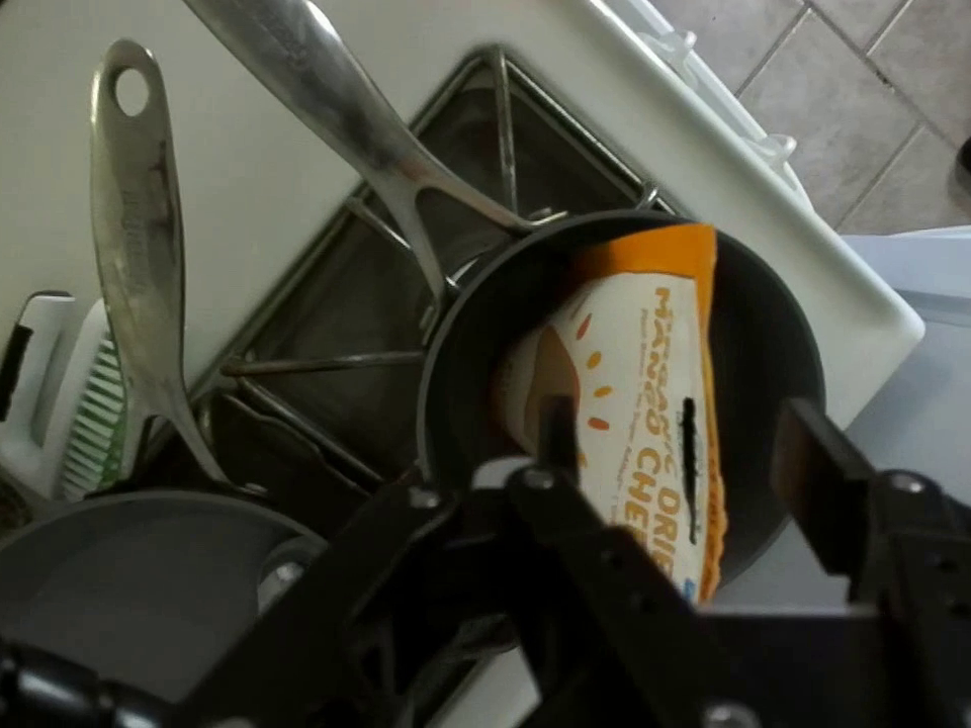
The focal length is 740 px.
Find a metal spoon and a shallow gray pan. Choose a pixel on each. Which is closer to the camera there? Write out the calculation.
Metal spoon: pixel (134, 163), depth ≈ 25.1 cm
Shallow gray pan: pixel (115, 584), depth ≈ 34.6 cm
Compare the depths: 25.1 < 34.6
Closer: metal spoon
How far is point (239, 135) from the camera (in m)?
0.359
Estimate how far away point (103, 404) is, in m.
0.333
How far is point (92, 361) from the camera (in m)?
0.330
